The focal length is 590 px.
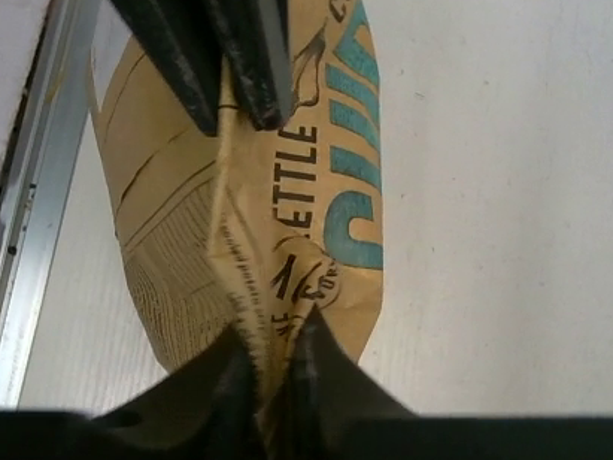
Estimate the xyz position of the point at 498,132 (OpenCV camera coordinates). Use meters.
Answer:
(0.121, -0.061, 0.370)

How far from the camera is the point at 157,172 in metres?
0.149

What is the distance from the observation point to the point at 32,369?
13.00 inches

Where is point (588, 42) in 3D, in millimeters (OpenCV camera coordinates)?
(185, -123, 385)

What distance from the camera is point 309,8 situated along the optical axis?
0.141 m

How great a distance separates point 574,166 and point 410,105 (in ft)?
0.361

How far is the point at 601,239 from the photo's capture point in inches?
14.10

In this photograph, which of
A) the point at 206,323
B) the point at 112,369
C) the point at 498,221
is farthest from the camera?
the point at 498,221

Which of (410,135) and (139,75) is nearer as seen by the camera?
(139,75)

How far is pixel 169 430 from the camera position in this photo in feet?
0.223

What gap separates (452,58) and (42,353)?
309 millimetres

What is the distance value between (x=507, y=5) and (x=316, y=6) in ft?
0.961

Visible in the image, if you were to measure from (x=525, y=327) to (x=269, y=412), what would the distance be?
0.269 metres

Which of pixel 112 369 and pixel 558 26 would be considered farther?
pixel 558 26

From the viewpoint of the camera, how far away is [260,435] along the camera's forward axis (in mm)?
115

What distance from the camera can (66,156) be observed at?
359mm

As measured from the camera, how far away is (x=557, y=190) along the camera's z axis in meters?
0.364

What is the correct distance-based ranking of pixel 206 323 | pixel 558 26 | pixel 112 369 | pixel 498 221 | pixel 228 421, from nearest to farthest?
pixel 228 421 → pixel 206 323 → pixel 112 369 → pixel 498 221 → pixel 558 26

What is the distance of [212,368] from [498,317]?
0.927 ft

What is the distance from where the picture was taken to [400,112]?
1.216ft

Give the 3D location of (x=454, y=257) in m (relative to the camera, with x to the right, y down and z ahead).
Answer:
(0.089, 0.017, 0.353)

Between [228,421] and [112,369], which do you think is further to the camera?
[112,369]
